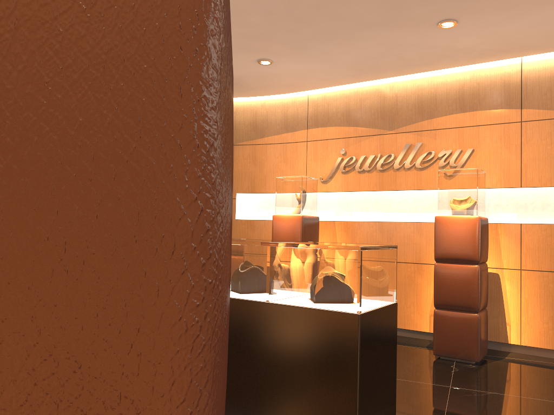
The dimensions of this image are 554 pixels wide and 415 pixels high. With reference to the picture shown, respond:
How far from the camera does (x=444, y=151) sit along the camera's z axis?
19.1 ft

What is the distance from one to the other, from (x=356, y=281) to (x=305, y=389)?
0.72 m

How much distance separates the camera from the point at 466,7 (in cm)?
424

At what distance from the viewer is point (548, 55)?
5.30 m

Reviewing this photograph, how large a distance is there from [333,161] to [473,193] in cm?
221

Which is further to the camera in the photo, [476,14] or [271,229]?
[271,229]

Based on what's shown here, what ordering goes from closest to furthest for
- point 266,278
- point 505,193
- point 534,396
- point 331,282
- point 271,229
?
point 331,282 → point 266,278 → point 534,396 → point 505,193 → point 271,229

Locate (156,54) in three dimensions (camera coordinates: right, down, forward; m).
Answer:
(-0.07, -0.08, 0.26)

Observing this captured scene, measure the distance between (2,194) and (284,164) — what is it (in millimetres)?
6912

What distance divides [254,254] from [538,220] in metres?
3.74

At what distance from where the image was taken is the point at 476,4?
13.7 ft

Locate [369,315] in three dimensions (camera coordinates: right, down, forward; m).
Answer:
(0.53, 0.62, 2.75)

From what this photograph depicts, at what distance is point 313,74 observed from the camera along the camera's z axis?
20.2 feet

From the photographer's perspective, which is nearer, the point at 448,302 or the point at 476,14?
the point at 476,14

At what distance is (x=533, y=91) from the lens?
5.37 meters

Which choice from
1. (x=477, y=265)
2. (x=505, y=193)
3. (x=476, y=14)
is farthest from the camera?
(x=505, y=193)

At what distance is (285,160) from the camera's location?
23.4 ft

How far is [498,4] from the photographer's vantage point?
4154mm

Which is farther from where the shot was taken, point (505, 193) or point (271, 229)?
point (271, 229)

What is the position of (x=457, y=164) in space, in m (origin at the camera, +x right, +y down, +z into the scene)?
(2.16, -0.52, 5.73)

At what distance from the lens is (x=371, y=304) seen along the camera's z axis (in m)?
2.79

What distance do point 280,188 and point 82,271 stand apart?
6000mm

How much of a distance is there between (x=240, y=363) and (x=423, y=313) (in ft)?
11.5
